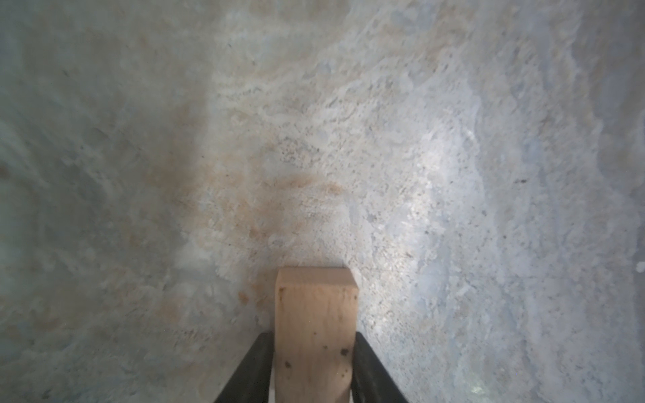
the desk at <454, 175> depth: 87 millimetres.
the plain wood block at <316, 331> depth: 81 millimetres.
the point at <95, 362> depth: 96 millimetres.
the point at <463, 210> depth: 90 millimetres.
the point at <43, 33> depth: 72 millimetres.
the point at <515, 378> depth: 108 millimetres.
